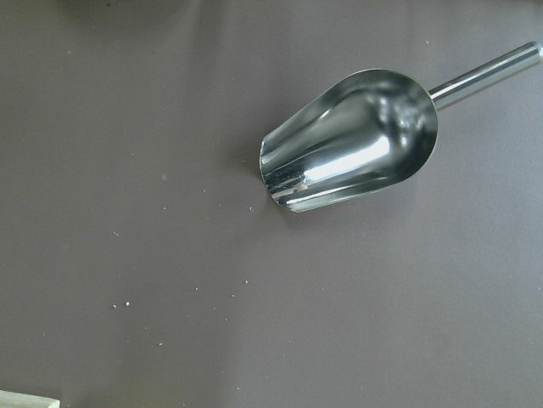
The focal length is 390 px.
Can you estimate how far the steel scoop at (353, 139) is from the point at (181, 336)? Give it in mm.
220 millimeters.
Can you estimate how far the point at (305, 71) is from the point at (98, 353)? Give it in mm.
304 millimeters.
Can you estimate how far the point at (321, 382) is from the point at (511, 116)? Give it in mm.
289 millimeters.
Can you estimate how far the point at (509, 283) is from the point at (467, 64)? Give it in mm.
200 millimeters.
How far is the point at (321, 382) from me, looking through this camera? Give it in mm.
325 millimeters.
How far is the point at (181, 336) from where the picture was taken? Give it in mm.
329 millimeters.
